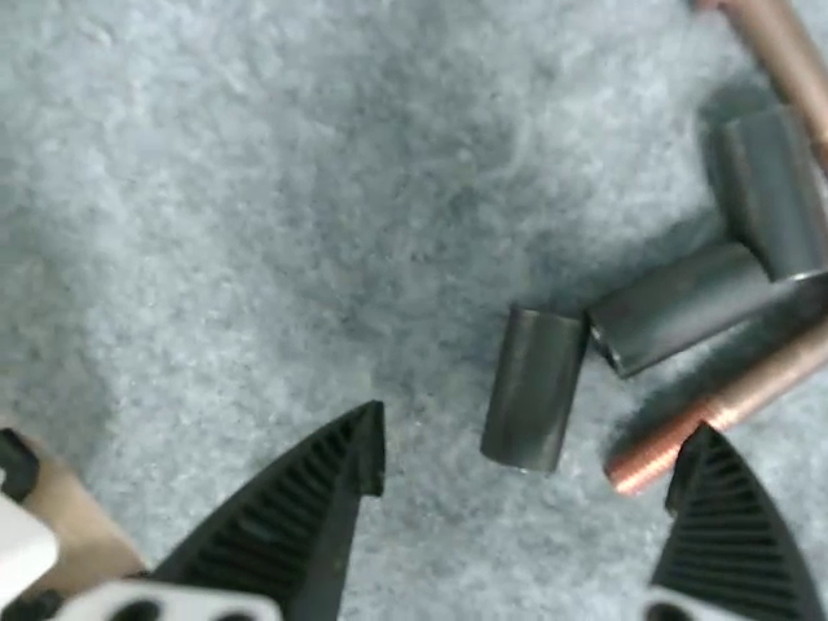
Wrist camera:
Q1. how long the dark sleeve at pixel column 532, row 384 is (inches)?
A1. 1.3 in

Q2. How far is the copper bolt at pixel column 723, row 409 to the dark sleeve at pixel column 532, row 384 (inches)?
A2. 1.6 in

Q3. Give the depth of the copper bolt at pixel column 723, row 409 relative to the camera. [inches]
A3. 4.9 in

